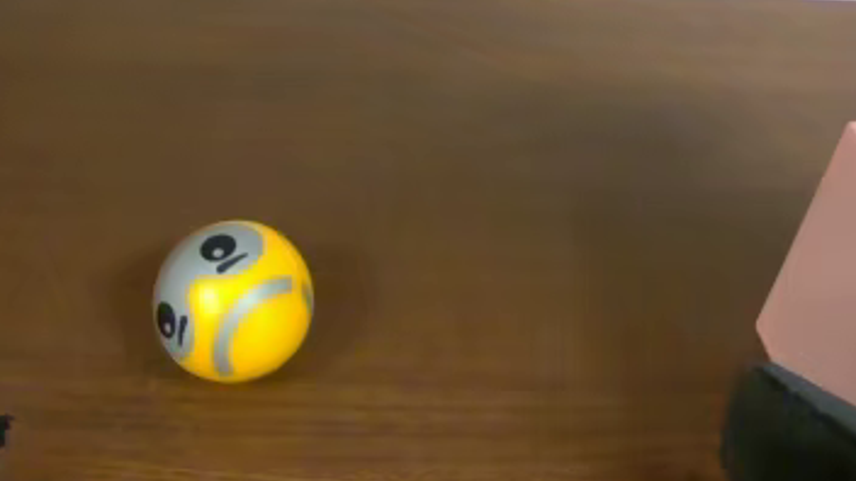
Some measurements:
The lateral move that lines the hand up with the yellow ball at (234, 285) is four centimetres to the left.
The forward distance from the fingertips along the approach axis to the yellow ball at (234, 285) is fifteen centimetres.
